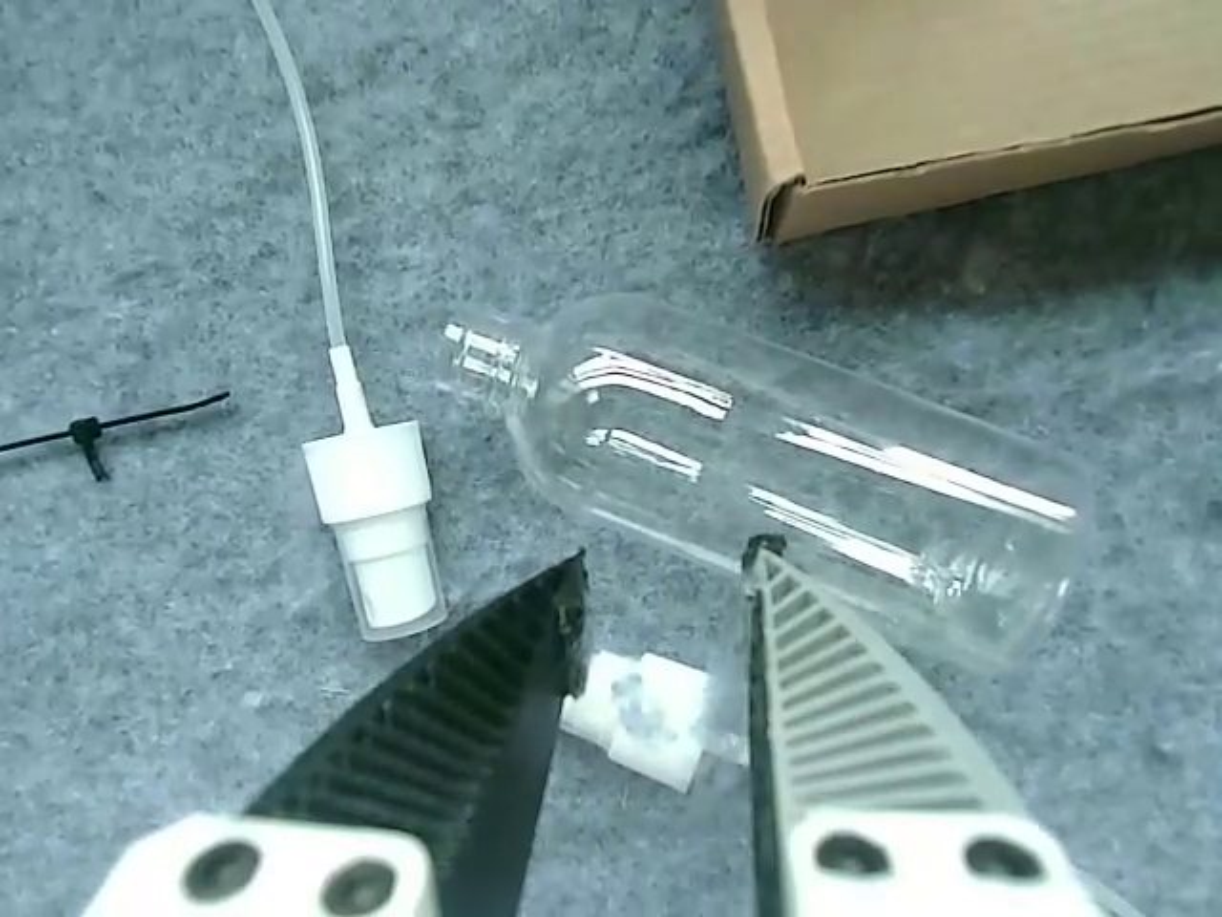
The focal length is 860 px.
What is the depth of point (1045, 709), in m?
0.17
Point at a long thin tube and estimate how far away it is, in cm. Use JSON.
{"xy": [319, 214], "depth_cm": 17.6}
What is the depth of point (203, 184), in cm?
18.3
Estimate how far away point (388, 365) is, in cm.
18.1
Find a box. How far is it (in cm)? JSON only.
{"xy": [875, 109], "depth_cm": 16.4}
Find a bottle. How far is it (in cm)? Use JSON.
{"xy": [684, 430], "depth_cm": 17.4}
